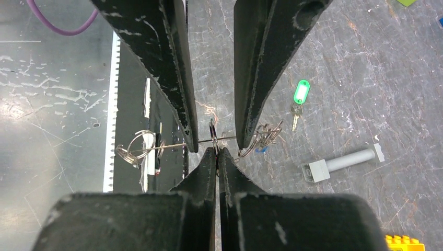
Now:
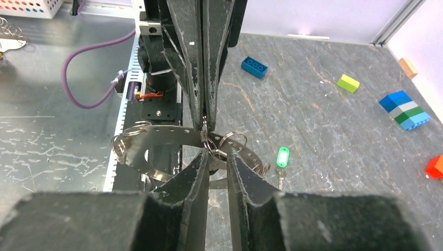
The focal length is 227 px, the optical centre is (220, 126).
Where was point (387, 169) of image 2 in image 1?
[422, 109]
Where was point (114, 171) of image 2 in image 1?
[116, 106]
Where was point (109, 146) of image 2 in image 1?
[107, 78]
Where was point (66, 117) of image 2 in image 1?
[54, 43]
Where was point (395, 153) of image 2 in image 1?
[437, 90]
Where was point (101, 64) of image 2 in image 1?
out of view
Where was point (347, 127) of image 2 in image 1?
[386, 56]
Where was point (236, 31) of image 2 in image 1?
moved
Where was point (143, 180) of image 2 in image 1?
[146, 116]
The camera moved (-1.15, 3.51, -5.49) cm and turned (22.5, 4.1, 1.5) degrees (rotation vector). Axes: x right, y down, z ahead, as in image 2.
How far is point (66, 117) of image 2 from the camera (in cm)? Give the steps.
In image 1: (54, 43)
Lens distortion: small
Without the rotation = (54, 43) rotated by (-22.5, -4.1, -1.5) degrees = (38, 138)
Disparity in x = 38 - 66 = -28 px
Pixels from centre = 38 - 220 = -182 px
Depth = (focal length * move right - pixels from centre * move ahead) / disparity = (227 * (-1.15) - (-182) * (-5.49)) / (-28) = (-261.05 - 999.18) / (-28) = -1260.23 / (-28) = 45.0 cm
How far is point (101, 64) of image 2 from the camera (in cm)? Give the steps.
In image 1: out of view, so can't triangulate
Depth by eye ~ 53.2 cm
